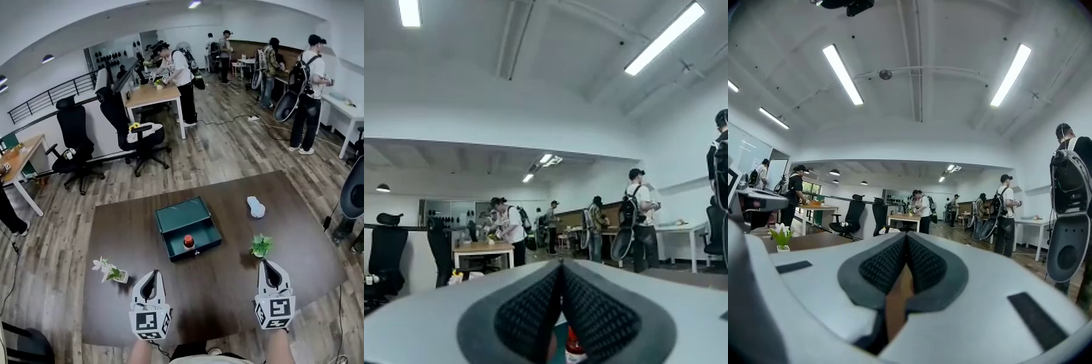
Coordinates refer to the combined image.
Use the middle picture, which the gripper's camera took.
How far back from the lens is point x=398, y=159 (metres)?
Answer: 4.63 metres
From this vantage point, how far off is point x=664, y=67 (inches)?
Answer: 91 inches
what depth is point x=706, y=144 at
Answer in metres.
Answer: 2.21 metres
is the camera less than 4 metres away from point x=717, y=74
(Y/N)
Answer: Y
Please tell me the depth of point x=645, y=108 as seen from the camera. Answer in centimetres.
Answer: 317 centimetres
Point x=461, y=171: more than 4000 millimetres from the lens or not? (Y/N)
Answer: Y
